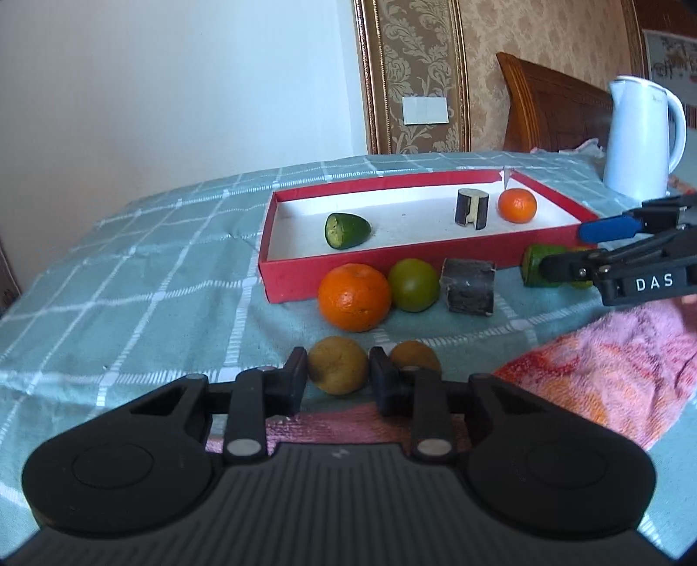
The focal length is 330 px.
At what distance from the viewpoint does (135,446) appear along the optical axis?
52mm

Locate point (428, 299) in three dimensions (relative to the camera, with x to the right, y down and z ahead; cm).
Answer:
(5.5, 1.5, 19.5)

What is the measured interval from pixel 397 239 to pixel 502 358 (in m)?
0.164

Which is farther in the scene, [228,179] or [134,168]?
[134,168]

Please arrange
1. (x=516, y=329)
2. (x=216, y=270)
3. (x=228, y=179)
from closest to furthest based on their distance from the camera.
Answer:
(x=516, y=329)
(x=216, y=270)
(x=228, y=179)

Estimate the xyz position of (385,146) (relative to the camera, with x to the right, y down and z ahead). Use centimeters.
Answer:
(13.4, -37.6, 89.0)

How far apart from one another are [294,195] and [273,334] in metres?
0.216

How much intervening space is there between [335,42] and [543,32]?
3.544 ft

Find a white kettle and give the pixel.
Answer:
[641,139]

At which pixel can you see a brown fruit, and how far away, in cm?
(337,365), 13.8 cm

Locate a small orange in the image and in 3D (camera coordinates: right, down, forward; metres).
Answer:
(517,205), at (0.186, -0.073, 0.299)

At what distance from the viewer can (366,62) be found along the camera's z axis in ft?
2.473

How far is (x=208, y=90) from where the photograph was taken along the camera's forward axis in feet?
2.363

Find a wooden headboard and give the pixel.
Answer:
[553,109]

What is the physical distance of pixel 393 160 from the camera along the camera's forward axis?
0.623 m

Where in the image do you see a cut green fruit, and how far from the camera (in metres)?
(346, 230), 0.272 metres

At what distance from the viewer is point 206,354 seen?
0.187 m

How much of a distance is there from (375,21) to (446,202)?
0.710m

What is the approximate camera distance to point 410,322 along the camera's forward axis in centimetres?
19.6

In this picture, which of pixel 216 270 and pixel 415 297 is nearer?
pixel 415 297

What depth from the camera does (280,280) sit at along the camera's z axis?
0.218 meters

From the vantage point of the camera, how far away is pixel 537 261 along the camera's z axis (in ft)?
0.653

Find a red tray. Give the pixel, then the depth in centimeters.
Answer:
(298, 280), 22.0 centimeters
